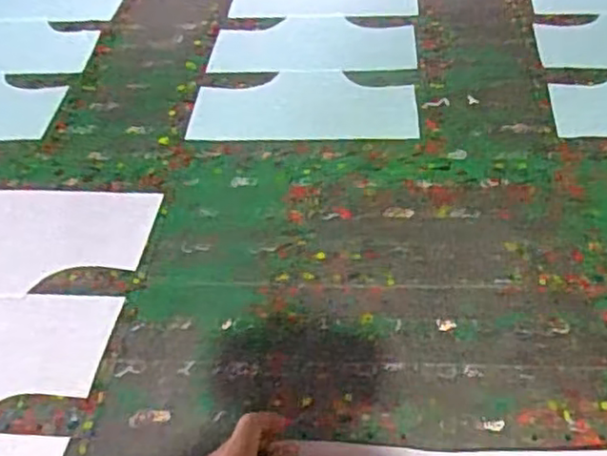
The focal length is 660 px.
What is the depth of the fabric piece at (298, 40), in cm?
101.5
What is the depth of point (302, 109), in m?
0.91
